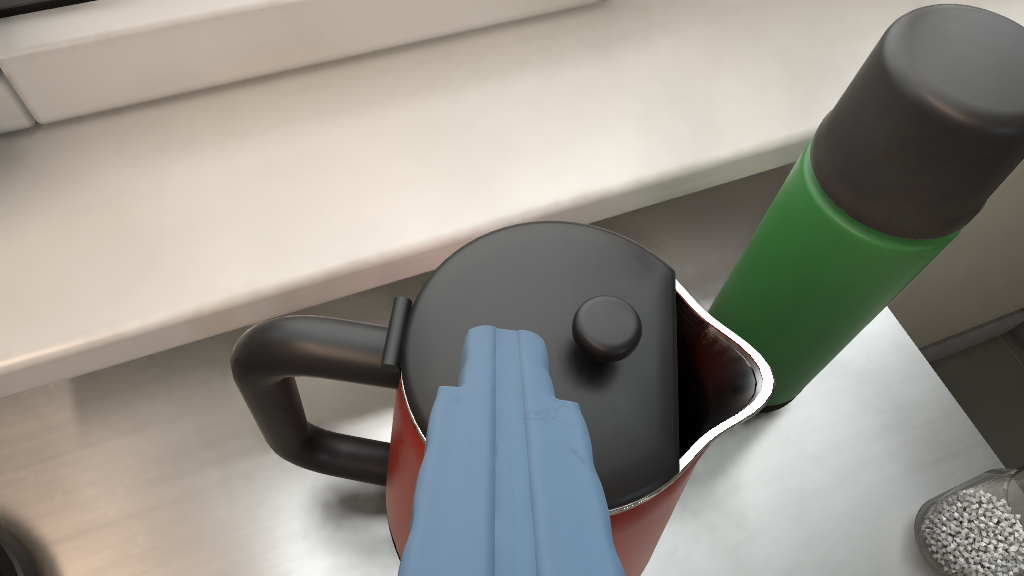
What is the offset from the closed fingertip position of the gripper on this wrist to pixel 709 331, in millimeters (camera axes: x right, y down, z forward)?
(81, -5, 87)

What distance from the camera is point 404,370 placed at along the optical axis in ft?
0.874

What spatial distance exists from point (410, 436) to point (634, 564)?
0.429 ft

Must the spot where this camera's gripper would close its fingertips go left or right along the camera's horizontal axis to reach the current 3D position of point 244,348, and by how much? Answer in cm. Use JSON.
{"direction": "left", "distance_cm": 10.1}

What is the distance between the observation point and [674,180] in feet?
1.423

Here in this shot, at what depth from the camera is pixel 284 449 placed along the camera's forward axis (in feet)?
1.228

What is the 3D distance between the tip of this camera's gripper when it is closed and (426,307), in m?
0.078

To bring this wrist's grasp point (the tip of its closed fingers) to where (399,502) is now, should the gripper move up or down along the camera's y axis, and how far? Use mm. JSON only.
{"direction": "down", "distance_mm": 76}

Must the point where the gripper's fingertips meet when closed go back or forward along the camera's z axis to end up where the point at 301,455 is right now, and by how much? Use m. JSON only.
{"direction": "forward", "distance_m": 0.179}

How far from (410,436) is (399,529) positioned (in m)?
0.115

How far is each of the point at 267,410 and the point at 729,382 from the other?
196mm

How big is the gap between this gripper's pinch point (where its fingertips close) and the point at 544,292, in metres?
0.077

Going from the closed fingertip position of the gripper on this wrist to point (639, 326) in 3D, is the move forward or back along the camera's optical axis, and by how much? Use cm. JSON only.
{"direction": "forward", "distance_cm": 4.7}

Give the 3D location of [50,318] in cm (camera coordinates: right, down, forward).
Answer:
(-22.0, 1.5, 35.7)

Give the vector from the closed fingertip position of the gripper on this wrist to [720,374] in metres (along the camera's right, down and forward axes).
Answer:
(0.086, 0.012, 0.092)

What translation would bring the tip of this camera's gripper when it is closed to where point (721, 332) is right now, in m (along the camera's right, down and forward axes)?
(0.084, -0.005, 0.083)

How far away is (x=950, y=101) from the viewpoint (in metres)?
0.265

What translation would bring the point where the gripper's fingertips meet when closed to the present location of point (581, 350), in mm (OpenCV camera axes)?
(27, -1, 47)

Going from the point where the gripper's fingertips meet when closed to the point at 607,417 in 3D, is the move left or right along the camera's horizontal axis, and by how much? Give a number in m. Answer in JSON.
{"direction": "right", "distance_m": 0.036}

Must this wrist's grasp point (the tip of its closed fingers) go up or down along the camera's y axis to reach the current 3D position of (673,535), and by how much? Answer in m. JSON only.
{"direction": "down", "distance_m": 0.124}
